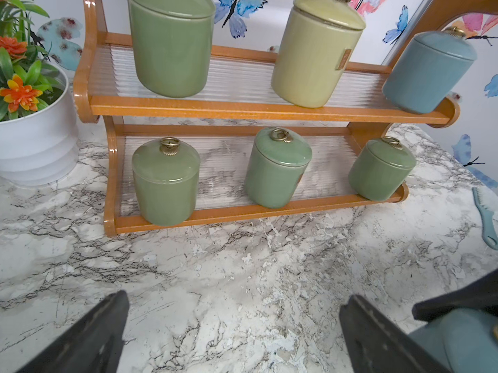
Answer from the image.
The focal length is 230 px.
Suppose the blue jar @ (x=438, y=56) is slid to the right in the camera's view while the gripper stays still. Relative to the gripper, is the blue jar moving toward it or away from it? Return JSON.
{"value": "away from it"}
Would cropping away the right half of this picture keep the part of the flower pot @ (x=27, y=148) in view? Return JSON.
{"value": "yes"}
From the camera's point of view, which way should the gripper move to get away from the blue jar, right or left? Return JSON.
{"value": "left"}
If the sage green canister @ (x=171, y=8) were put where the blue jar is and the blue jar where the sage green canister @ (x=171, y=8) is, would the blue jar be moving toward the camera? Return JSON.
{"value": "yes"}
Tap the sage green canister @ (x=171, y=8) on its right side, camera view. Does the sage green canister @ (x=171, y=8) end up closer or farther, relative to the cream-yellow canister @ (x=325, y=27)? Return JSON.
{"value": "farther"}
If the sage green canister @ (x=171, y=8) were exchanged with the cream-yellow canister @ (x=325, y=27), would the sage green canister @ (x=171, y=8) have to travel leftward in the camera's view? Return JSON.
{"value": "no"}
